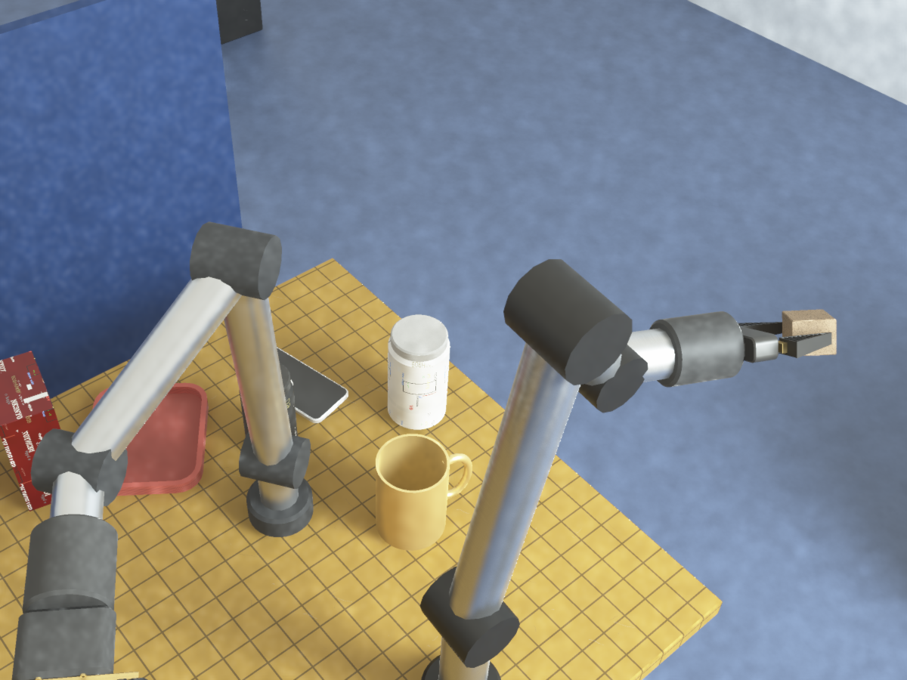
> Checking: how far is the jar at (418, 372) from my camera right now, in feet? Round it.
It's about 4 feet away.
> Checking: how far is the box at (25, 420) from my camera right now, in feet? Round it.
It's about 4 feet away.
> Checking: how far is the mug at (414, 509) from my camera right now, in feet? Round it.
It's about 4 feet away.
> Checking: how far is the surface at (400, 359) from my camera right now, in feet? Round it.
It's about 4 feet away.
> Checking: how far is the surface at (319, 180) from my camera right now, in feet? Round it.
It's about 9 feet away.
